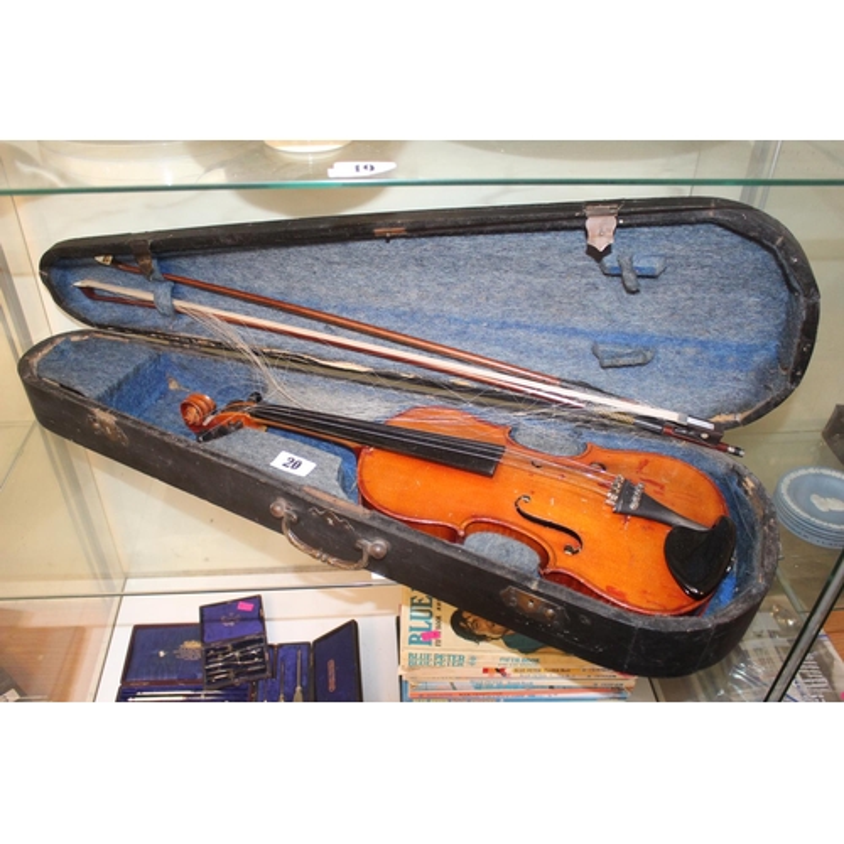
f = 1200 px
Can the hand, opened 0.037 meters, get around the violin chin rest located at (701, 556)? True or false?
False
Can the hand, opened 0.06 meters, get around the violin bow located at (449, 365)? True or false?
True
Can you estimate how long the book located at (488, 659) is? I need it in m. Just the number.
0.26
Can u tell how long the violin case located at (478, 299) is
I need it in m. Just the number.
0.80
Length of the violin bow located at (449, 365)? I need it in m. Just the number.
0.73
